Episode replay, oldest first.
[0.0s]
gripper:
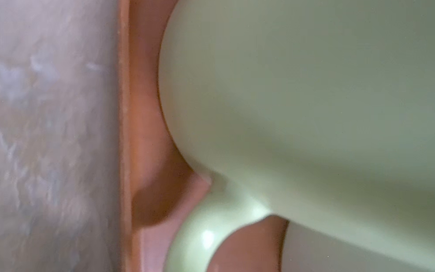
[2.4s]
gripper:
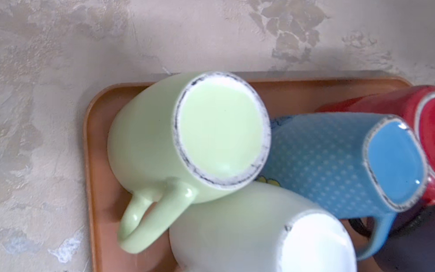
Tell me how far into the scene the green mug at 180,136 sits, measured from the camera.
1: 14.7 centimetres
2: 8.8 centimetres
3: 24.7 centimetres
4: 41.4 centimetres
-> 1
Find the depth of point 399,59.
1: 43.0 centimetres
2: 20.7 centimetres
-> 1
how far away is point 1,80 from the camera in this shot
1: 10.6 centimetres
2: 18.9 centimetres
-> 2
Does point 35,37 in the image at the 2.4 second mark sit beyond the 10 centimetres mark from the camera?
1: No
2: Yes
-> 2
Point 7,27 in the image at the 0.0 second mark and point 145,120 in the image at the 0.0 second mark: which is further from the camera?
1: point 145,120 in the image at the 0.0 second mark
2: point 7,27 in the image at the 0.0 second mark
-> 1
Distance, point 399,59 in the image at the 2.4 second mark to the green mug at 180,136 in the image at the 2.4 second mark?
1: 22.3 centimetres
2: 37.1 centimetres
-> 2
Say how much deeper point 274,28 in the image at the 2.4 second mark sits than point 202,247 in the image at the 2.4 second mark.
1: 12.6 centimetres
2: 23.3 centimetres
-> 1
